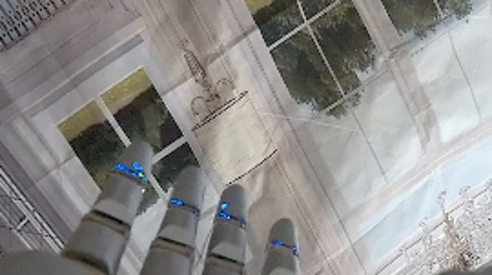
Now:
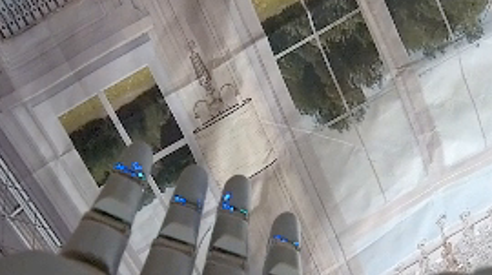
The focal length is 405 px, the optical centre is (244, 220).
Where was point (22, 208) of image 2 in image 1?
[28, 219]
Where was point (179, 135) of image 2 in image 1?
[178, 134]
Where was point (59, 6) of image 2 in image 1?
[50, 14]
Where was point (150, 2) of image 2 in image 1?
[140, 3]
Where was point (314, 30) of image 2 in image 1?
[305, 18]
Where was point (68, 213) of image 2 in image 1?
[72, 220]
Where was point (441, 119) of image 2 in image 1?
[436, 97]
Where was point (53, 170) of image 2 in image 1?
[56, 178]
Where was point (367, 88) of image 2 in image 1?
[361, 72]
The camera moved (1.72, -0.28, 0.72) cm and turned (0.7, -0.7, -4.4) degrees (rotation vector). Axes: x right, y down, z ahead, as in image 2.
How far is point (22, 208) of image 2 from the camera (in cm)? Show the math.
Match in image 1: (28, 219)
Lens distortion: small
With the camera's turn undone = (28, 219) rotated by (-0.7, 0.7, 4.4) degrees = (35, 208)
Parallax in x = 35 − 22 = 13 px
Pixels from centre = 35 − 244 = -209 px
Depth = (focal length × move right − pixels from centre × move ahead) / parallax = (405 × 1.72 − (-209) × 0.72) / 13 = (696.6 − (-150.48)) / 13 = 847.08 / 13 = 65.2 cm
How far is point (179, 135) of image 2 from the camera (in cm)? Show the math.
Match in image 1: (178, 134)
Lens distortion: small, but non-square pixels can throw off triangulation
Depth ≈ 69.2 cm
